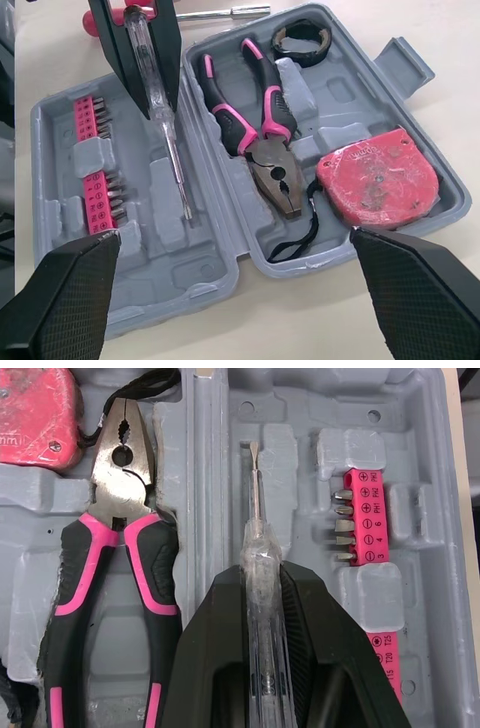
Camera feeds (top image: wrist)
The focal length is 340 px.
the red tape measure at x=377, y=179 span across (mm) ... 57
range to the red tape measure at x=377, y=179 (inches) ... 7.4
